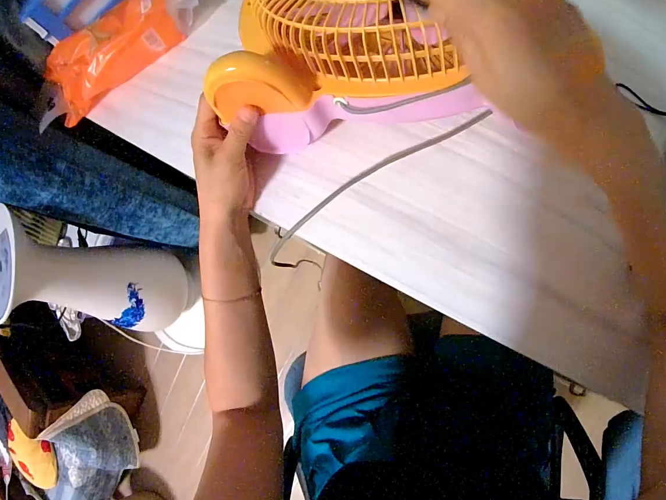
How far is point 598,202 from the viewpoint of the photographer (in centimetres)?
25.3

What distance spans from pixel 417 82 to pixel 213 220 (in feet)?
0.667

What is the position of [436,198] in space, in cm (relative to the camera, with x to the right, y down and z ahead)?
(8.9, -4.5, 30.0)

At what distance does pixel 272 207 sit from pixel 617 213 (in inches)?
12.79

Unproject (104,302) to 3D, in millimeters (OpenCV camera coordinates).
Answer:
(-778, 173, 1028)

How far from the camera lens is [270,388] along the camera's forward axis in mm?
365

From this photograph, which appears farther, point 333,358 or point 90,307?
point 90,307

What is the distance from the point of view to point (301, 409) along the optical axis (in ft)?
1.836

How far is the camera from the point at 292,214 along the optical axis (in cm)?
33.1

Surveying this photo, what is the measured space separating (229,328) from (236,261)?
66mm

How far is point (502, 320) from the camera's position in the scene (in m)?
0.274

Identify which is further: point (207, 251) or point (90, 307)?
point (90, 307)

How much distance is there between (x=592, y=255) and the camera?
0.831 feet

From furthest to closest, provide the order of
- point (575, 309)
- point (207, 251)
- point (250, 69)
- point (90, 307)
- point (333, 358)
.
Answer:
1. point (90, 307)
2. point (333, 358)
3. point (207, 251)
4. point (575, 309)
5. point (250, 69)

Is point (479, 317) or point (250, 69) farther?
point (479, 317)

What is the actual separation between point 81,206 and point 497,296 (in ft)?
2.328

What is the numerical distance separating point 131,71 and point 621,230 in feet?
2.055

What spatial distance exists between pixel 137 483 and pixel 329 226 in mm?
1604

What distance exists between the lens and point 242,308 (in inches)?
13.22

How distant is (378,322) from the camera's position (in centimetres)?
51.8

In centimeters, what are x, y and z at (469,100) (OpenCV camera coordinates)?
(12.8, -14.4, 30.6)

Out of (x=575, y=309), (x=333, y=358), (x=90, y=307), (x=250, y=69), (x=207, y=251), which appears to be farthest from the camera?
(x=90, y=307)

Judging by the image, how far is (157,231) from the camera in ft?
2.697
